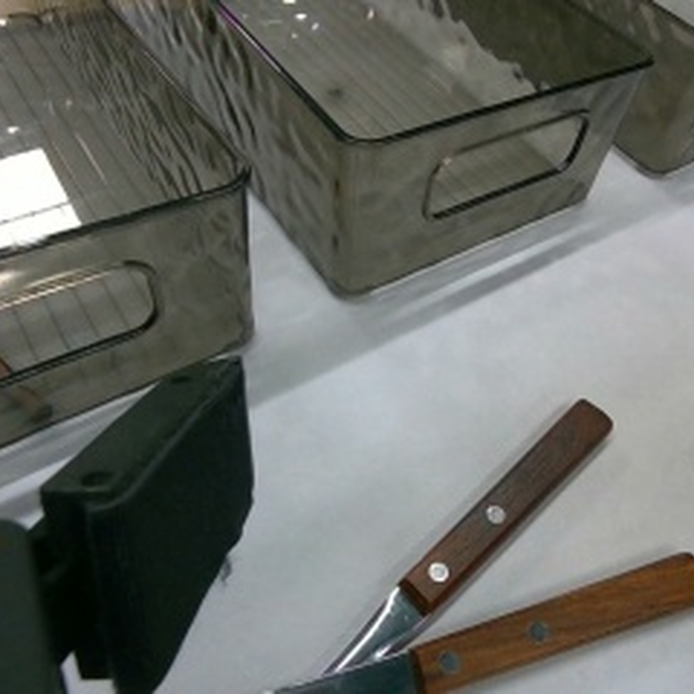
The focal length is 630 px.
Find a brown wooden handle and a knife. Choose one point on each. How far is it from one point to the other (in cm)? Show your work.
Brown wooden handle: at (611, 605), depth: about 18.9 cm
Knife: at (432, 582), depth: about 18.5 cm
Offset across the image: about 5.5 cm
Depth offset = 18.9 - 18.5 = 0.4 cm
Distance = sqrt(offset across the image^2 + depth offset^2) = sqrt(5.5^2 + 0.4^2) = 5.5 cm
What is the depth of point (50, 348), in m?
0.22
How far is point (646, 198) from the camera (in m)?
0.33
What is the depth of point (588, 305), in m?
0.28
